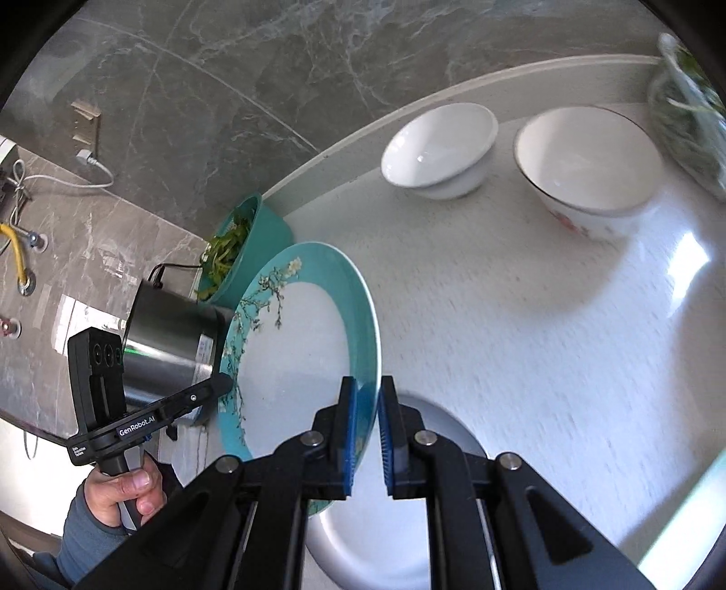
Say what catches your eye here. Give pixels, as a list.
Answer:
- white plate (422, 522)

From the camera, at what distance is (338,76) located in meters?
0.229

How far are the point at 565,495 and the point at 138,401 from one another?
537 millimetres

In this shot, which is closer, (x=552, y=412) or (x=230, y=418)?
(x=552, y=412)

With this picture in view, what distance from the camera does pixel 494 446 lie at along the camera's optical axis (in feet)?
0.517

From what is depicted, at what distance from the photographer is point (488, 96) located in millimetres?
208

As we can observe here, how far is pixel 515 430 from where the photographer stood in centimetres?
15.2

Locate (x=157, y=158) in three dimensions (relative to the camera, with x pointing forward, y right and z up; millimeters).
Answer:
(348, -379, 288)

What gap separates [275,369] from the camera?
0.195m

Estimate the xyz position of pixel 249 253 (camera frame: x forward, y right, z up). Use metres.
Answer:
(0.342, -0.150, 0.080)

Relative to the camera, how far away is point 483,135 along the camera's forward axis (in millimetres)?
195

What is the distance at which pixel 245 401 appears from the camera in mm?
213

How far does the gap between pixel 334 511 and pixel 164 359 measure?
0.326m

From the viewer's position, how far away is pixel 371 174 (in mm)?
353

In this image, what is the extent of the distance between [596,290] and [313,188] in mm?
403

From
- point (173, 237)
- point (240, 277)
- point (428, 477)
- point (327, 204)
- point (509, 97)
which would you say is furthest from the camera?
point (173, 237)

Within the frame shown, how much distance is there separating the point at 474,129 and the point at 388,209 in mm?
137

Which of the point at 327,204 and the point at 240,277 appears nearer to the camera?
the point at 240,277
